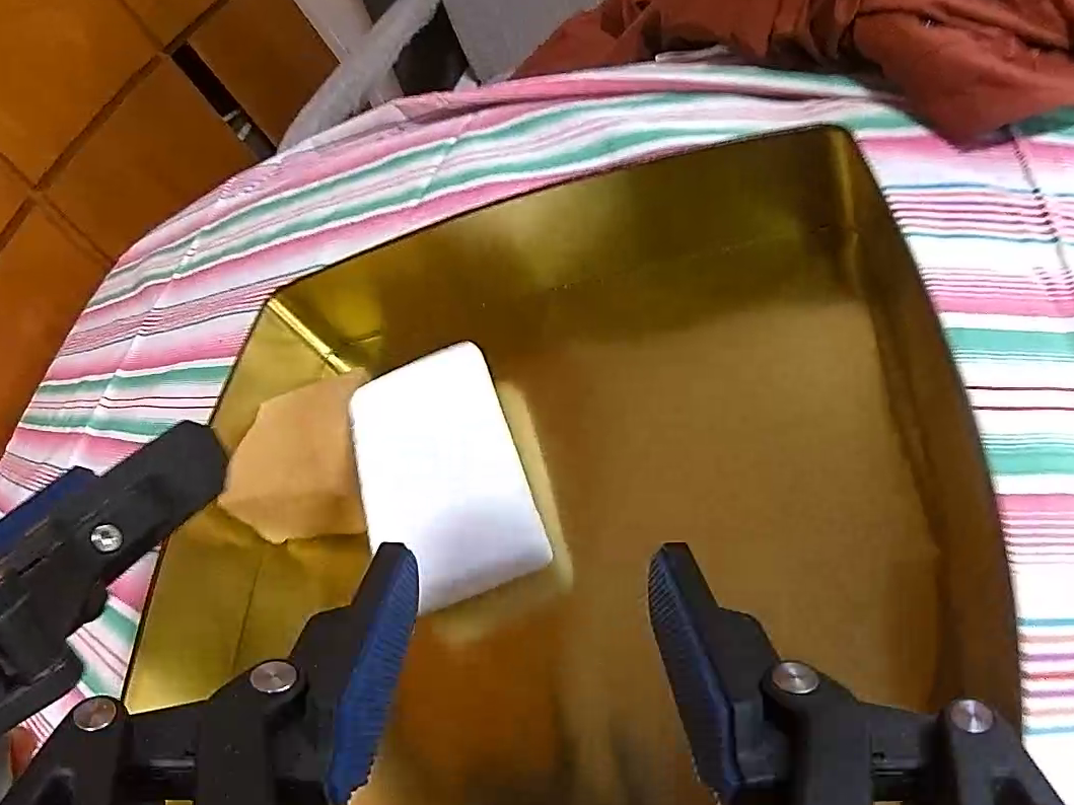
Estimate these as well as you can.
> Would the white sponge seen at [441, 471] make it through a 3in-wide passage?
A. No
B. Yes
B.
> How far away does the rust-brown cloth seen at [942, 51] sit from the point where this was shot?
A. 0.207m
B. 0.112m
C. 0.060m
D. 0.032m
A.
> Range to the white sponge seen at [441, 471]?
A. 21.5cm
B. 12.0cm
A.
